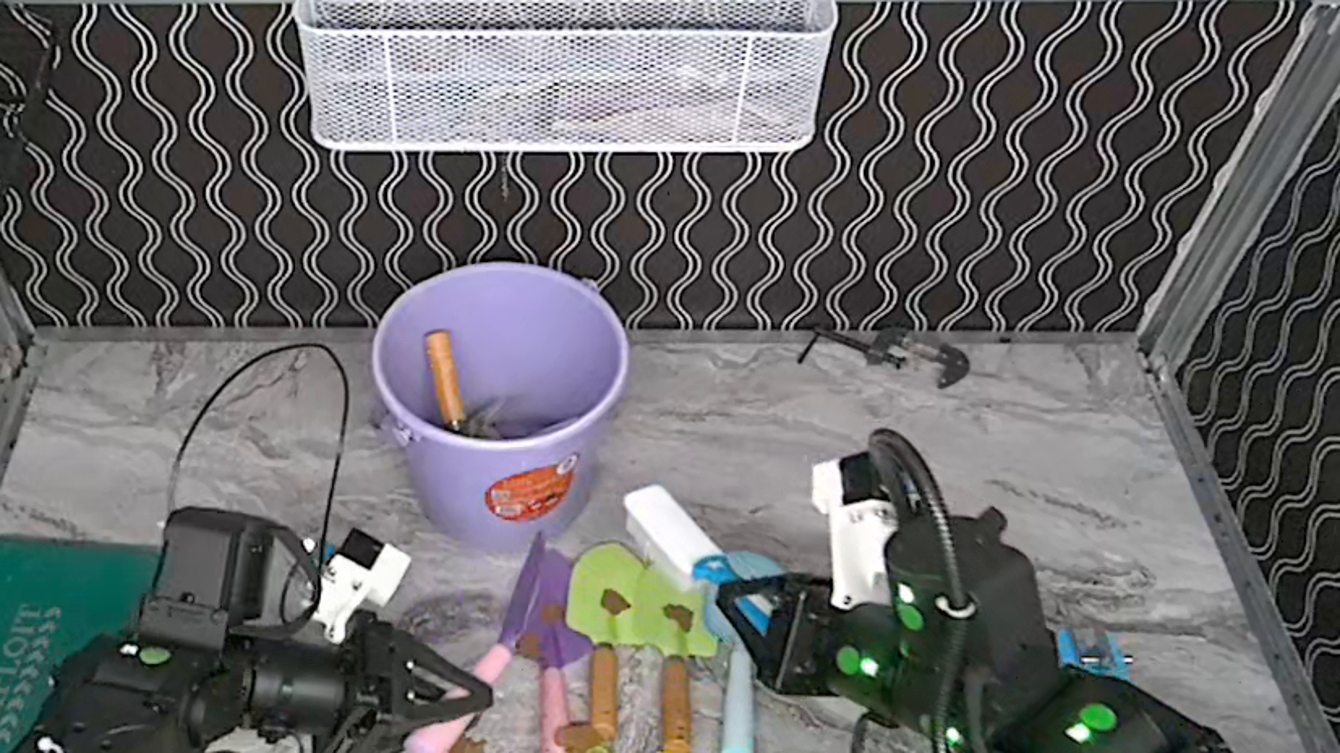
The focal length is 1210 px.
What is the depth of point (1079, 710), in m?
0.572
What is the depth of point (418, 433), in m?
0.927
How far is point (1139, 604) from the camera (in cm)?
103.8
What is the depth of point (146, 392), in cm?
118.9
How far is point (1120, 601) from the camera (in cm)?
103.9
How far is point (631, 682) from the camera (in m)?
0.989
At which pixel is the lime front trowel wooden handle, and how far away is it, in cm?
(441, 363), 104.0 cm
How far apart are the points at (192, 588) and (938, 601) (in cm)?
39.9
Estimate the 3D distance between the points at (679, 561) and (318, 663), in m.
0.253
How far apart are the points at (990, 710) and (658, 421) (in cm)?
61.1
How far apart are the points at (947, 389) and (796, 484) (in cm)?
19.3
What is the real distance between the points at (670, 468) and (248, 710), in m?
0.534
